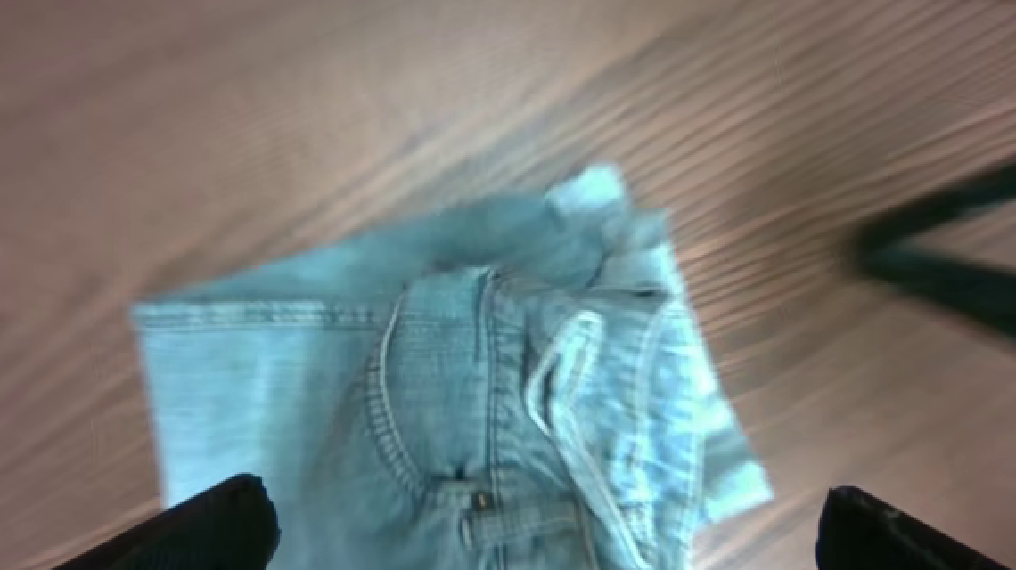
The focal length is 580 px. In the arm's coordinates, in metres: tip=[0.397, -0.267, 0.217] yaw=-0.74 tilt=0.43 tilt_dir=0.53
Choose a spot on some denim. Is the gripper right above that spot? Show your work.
Denim: at (444, 371)
Where the gripper would land: (493, 353)
Gap right in the picture ≈ -0.024 m
Gap up in the picture ≈ -0.010 m
Picture right, in the arm's axes = (cos(yaw), sin(yaw)) = (cos(-0.74), sin(-0.74)) = (0.738, -0.674)
Picture up, in the arm's axes = (-sin(yaw), cos(yaw)) = (0.674, 0.738)
Move = gap right × picture right + gap up × picture up = -0.024 × (0.738, -0.674) + (-0.010) × (0.674, 0.738) = (-0.024, 0.009) m
Target = tip + move = (0.397, -0.267) + (-0.024, 0.009) = (0.373, -0.258) m
Distance to move = √((-0.024)² + 0.009²) = 0.026 m
Lined up (within 0.02 m)? 0.026 ≥ 0.02, so no
